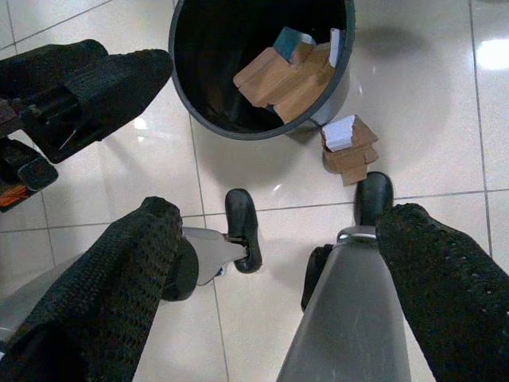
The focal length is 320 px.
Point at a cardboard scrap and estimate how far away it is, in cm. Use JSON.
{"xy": [351, 162], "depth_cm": 60.2}
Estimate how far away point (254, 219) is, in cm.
68.8
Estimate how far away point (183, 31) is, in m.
0.46
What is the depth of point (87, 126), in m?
0.14
